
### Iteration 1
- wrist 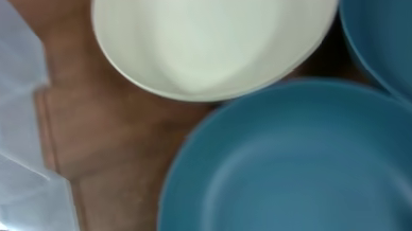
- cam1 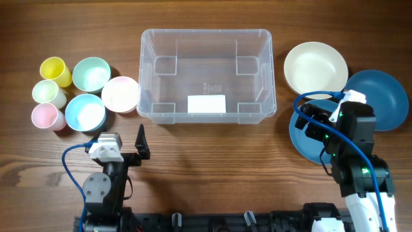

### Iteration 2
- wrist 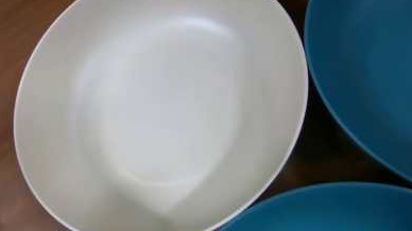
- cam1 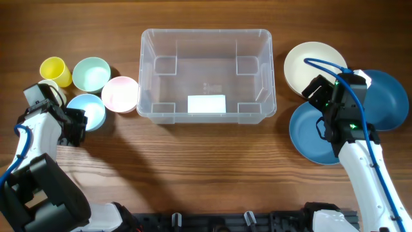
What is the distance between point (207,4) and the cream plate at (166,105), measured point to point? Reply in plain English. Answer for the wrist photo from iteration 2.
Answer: Point (207,4) and the cream plate at (166,105) sit about 8.6 cm from each other.
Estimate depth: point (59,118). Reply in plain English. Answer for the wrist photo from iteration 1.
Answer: Point (59,118) lies at roughly 31.9 cm from the camera.
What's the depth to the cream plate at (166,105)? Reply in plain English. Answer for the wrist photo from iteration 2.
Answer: The distance from the camera to the cream plate at (166,105) is 27.0 cm.
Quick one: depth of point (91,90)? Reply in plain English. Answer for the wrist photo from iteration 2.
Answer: Point (91,90) appears at a camera distance of 28.1 cm.
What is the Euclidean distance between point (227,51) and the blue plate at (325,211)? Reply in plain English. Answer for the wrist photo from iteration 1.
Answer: The direct distance between point (227,51) and the blue plate at (325,211) works out to 15.7 cm.
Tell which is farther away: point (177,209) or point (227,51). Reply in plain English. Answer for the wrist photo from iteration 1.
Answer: Between point (177,209) and point (227,51), the one lying at greater depth is point (227,51).
